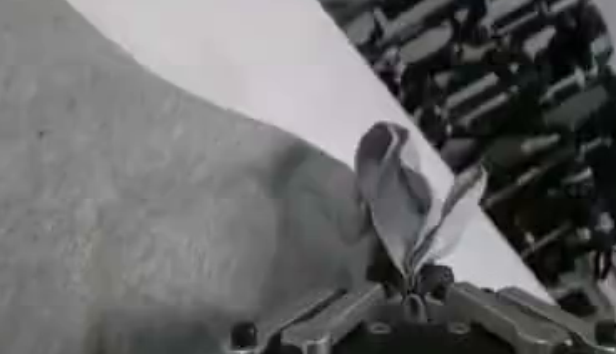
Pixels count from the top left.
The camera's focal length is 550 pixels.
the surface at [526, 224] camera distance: 1363mm
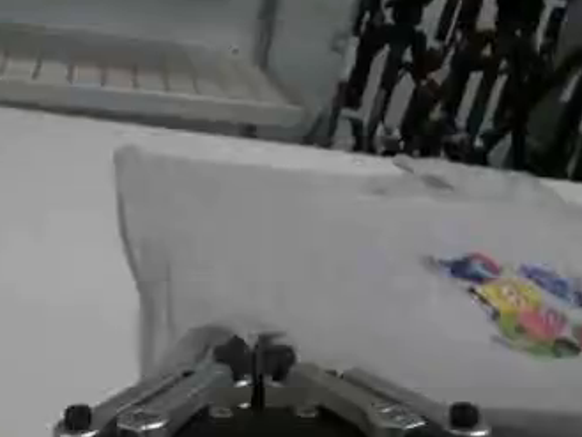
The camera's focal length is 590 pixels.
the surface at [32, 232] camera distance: 420mm
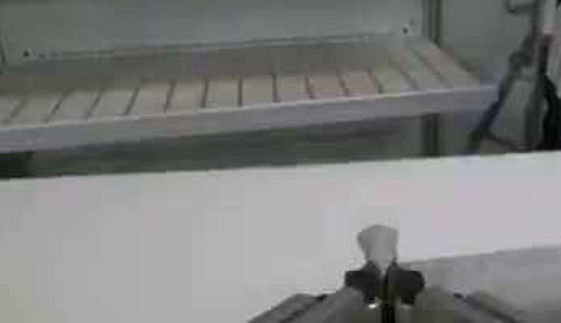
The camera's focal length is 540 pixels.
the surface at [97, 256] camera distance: 415mm
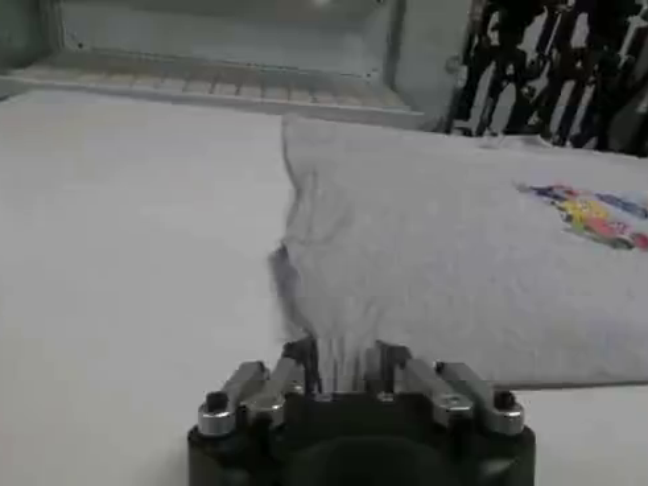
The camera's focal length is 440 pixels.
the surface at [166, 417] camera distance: 174mm
